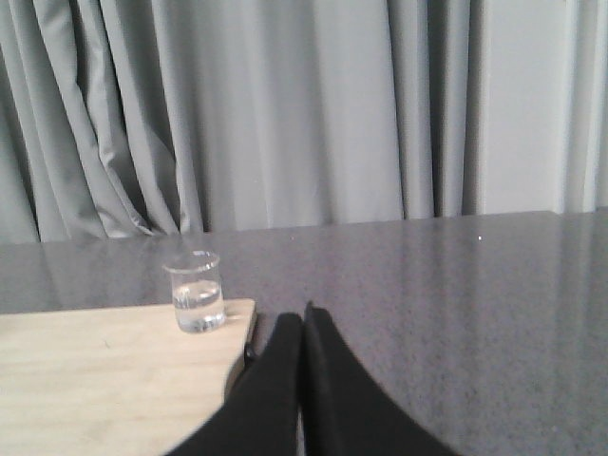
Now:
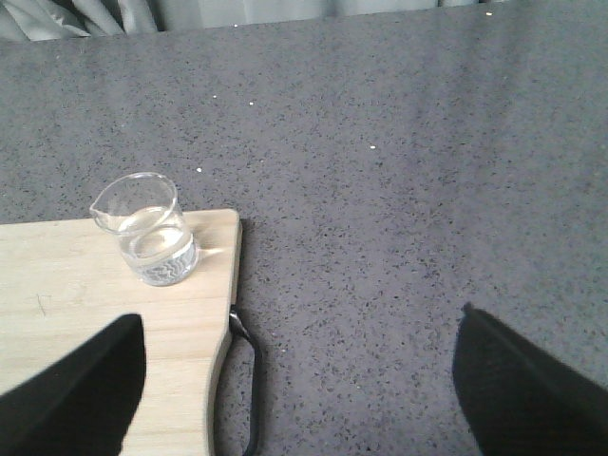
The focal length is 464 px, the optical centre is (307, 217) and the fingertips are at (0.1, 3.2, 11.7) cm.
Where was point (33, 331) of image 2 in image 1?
[99, 356]
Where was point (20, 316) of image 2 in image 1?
[90, 350]
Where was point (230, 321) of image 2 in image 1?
[245, 350]
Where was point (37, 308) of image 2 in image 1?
[104, 345]
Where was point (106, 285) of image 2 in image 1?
[156, 334]
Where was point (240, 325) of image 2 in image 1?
[252, 355]
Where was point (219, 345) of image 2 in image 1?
[236, 359]
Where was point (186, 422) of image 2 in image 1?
[208, 392]
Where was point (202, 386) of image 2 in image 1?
[222, 376]
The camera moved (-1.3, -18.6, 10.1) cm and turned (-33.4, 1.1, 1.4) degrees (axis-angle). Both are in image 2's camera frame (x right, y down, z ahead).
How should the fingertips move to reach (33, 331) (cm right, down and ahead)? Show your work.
Match in image 1: (99, 356)
Lens distortion: small
With the camera's turn undone = (99, 356) rotated by (33.4, -1.1, -1.4) degrees = (89, 83)
Shift in y = 83 - 331 = -248 px
Pixels from centre = 83 - 217 = -134 px
Depth = (focal length * move down - pixels from centre * move ahead) / shift = (464 * (-18.6) - (-134) * 10.1) / (-248) = (-8630.4 - (-1353.4)) / (-248) = -7277 / (-248) = 29.3 cm
Right of the camera ≈ -17.0 cm
Down from the camera ≈ 7.1 cm
Offset = (right, down, depth) - fingertips = (-17.0, 7.1, 29.3) - (0.1, 3.2, 11.7) = (-17.1, 3.9, 17.6) cm
Would closing now pinch that exact spot? no
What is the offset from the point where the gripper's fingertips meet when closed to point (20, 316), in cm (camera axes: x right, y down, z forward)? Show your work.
Match in image 1: (90, 350)
Lens distortion: small
With the camera's turn undone = (90, 350) rotated by (33.4, -1.1, -1.4) degrees = (78, 77)
Shift in y = 77 - 316 = -239 px
Pixels from centre = 77 - 217 = -140 px
Depth = (focal length * move down - pixels from centre * move ahead) / shift = (464 * (-18.6) - (-140) * 10.1) / (-239) = (-8630.4 - (-1414)) / (-239) = -7216.4 / (-239) = 30.2 cm
Right of the camera ≈ -18.5 cm
Down from the camera ≈ 6.4 cm
Offset = (right, down, depth) - fingertips = (-18.5, 6.4, 30.2) - (0.1, 3.2, 11.7) = (-18.6, 3.2, 18.5) cm
Would closing now pinch that exact spot? no
